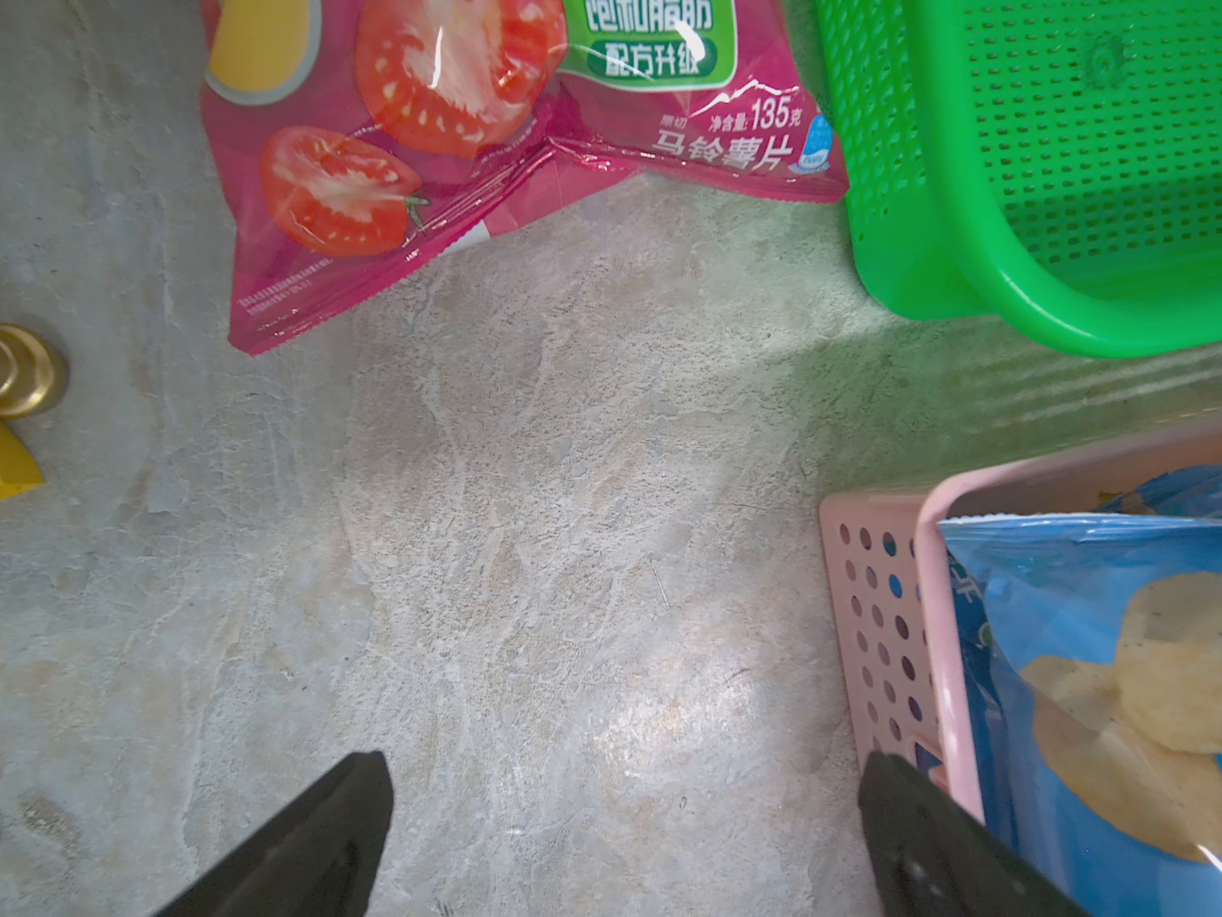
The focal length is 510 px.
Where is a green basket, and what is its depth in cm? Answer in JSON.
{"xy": [1113, 166], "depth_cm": 26.3}
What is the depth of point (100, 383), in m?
0.190
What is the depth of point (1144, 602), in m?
0.137
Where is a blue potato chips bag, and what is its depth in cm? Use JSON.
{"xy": [1062, 571], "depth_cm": 14.7}
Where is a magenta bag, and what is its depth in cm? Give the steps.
Location: (405, 125)
Edge pixels: (220, 177), (815, 103)
Size in the image = sqrt((815 - 220)**2 + (177 - 103)**2) = 600 px
True size ~ 16.9 cm
Depth = focal length * true size / size in the image = 510 * 16.9 / 600 = 14.4 cm
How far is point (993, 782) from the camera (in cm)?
17.4
